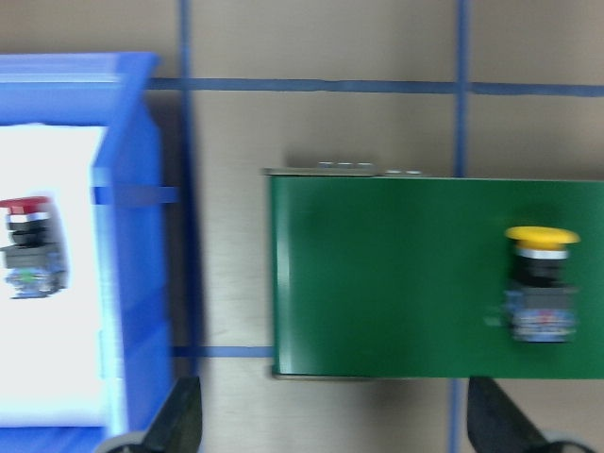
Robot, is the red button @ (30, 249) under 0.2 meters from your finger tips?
No.
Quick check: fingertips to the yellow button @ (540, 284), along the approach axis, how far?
0.152 meters along the approach axis.
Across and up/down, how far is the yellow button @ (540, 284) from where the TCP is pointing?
Move the gripper 0.153 meters to the right and 0.001 meters up.
